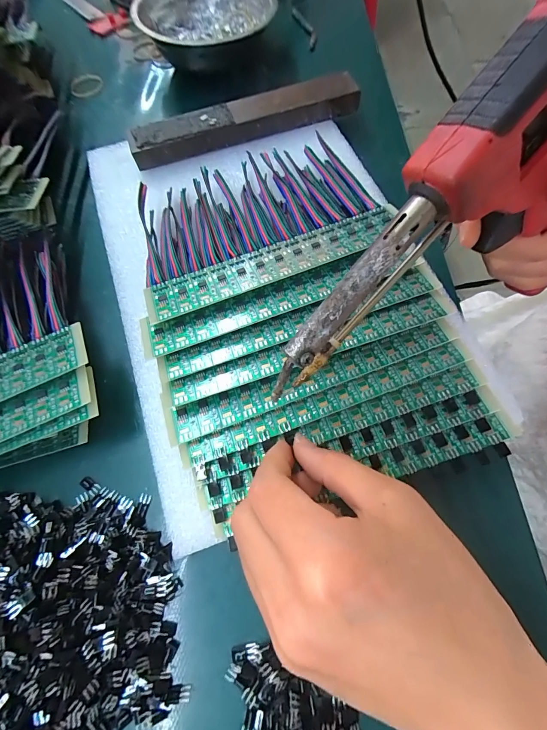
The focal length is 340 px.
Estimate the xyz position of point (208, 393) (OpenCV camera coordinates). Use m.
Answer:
(-0.034, 0.015, 0.177)

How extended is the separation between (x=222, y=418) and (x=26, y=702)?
5.67 inches

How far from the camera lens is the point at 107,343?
0.229 m

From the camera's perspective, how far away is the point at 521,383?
304 mm

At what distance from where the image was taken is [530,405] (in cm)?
28.7

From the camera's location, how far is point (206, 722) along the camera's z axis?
0.503ft

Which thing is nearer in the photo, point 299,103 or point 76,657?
point 76,657

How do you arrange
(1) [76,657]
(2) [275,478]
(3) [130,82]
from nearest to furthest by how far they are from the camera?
(2) [275,478] → (1) [76,657] → (3) [130,82]

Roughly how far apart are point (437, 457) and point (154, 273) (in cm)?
19.4

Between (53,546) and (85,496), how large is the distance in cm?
2.7

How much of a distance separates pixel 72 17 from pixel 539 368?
65.8 cm

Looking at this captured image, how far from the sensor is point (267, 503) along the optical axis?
0.121m

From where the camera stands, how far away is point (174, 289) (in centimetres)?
19.8

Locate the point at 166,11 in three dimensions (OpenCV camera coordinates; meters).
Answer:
(-0.108, -0.357, 0.340)

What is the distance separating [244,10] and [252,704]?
0.546 meters

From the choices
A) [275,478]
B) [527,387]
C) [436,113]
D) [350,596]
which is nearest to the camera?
[350,596]

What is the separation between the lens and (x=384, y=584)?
9.6cm

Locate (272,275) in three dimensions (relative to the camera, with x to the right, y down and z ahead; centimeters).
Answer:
(-0.1, -5.2, 19.4)

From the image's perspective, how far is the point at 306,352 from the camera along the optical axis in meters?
0.147

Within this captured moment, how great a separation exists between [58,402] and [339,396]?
0.493ft

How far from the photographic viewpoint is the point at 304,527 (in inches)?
4.20

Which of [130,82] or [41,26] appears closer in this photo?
[130,82]
